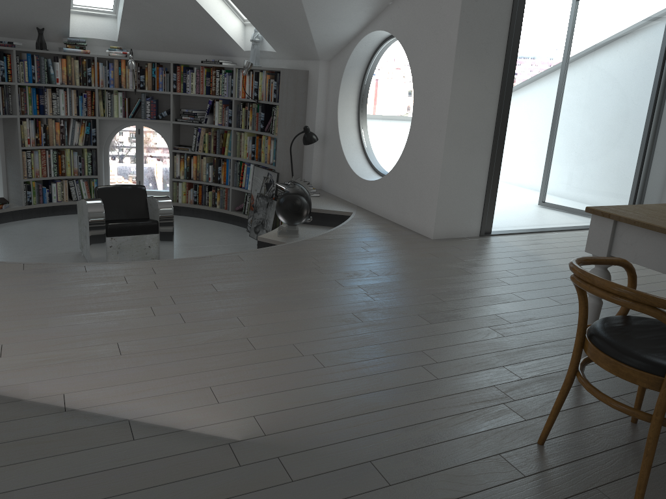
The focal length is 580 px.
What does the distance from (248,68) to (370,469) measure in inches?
224

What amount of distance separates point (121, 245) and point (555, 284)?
4.02 meters

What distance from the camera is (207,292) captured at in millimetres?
3376

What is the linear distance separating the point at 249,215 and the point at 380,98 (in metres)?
25.8

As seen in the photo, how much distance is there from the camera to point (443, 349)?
2.87 m

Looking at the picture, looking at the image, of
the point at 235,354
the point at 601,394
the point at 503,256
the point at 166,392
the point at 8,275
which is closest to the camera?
the point at 601,394

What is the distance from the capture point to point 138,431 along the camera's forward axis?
6.68 ft

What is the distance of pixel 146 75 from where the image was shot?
7547mm

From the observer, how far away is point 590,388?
1939 millimetres

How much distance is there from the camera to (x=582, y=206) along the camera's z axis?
25591 mm

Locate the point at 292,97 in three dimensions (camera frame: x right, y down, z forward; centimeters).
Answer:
(-47, -158, 673)

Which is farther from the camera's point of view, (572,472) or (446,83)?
(446,83)

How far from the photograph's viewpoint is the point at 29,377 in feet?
7.64

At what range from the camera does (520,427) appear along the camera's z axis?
2.25m

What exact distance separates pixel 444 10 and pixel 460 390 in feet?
11.0

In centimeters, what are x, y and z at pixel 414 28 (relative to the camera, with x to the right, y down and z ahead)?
(72, -179, 507)

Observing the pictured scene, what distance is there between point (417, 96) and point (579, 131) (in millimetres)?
23138

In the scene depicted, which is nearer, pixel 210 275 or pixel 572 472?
pixel 572 472

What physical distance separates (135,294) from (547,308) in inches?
96.8

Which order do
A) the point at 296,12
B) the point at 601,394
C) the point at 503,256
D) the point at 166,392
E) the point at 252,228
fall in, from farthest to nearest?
the point at 252,228, the point at 296,12, the point at 503,256, the point at 166,392, the point at 601,394

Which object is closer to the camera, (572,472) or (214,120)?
(572,472)

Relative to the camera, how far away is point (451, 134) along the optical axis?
479 cm

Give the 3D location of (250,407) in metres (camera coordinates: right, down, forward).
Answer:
(-0.32, 0.68, 2.24)
